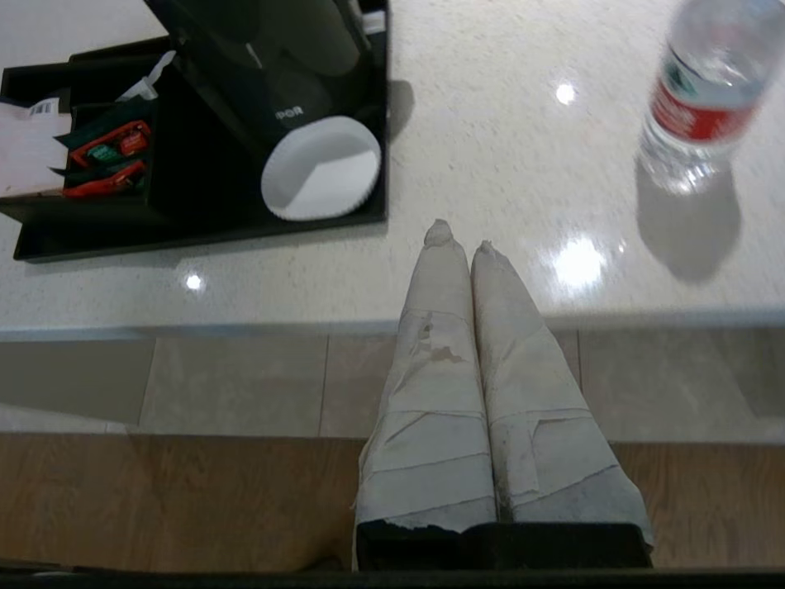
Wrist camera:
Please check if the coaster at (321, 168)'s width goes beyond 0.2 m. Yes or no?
No.

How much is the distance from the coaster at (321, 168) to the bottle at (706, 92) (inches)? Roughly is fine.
Approximately 11 in.

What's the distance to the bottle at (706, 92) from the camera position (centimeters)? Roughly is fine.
About 29 cm from the camera.

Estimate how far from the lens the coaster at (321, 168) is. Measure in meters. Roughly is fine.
The coaster at (321, 168) sits about 0.45 m away.

